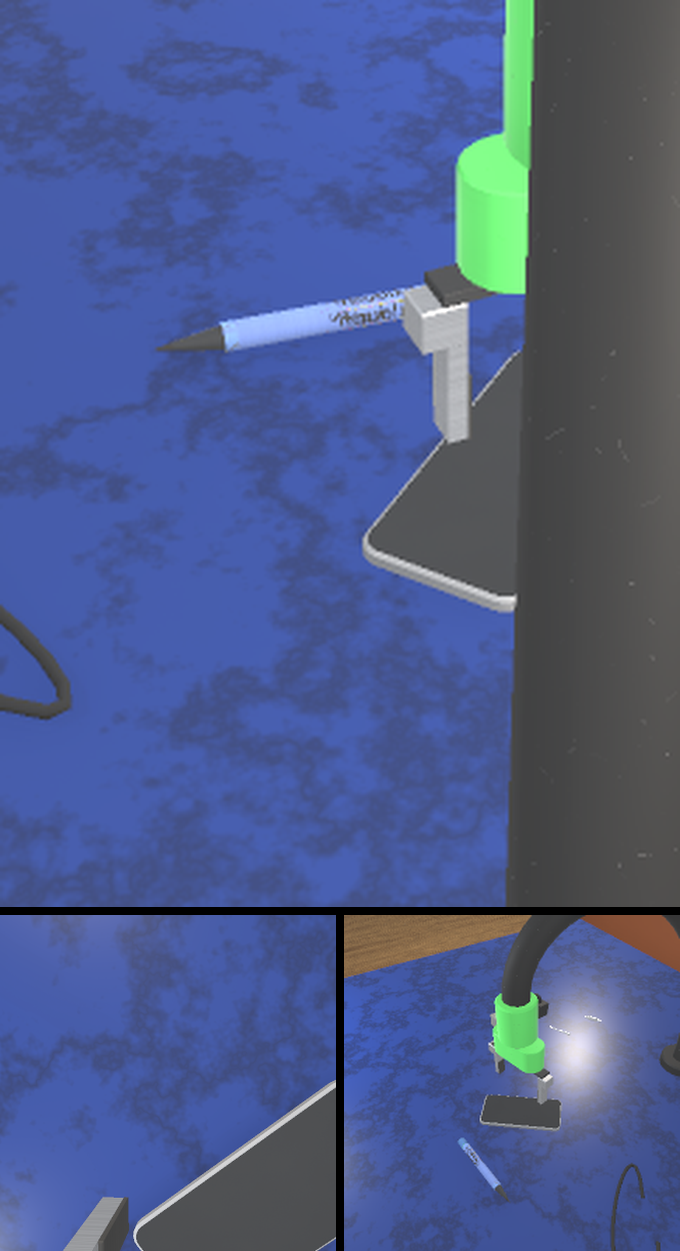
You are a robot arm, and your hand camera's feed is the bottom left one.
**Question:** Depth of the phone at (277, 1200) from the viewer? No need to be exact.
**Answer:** 16 cm

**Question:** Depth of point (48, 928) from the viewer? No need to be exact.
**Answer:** 18 cm

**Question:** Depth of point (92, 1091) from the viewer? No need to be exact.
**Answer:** 18 cm

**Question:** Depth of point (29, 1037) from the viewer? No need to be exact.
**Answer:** 18 cm

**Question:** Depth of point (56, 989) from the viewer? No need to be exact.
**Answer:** 18 cm

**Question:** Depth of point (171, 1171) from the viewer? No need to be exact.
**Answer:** 18 cm

